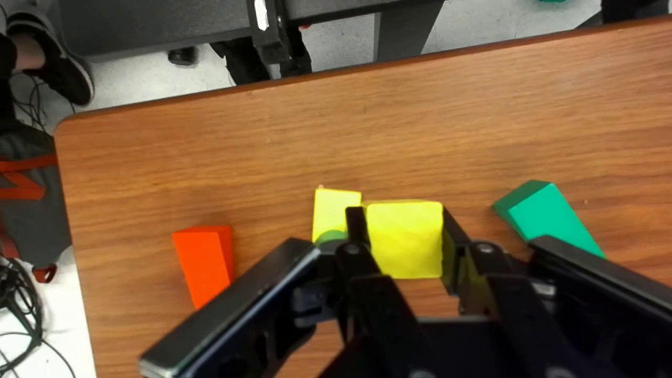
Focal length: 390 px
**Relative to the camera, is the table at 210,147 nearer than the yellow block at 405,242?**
no

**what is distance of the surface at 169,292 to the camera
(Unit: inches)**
11.0 in

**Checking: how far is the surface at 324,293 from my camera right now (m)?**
0.122 m

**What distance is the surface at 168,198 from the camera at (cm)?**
27.4 cm

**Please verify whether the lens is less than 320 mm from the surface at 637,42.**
yes

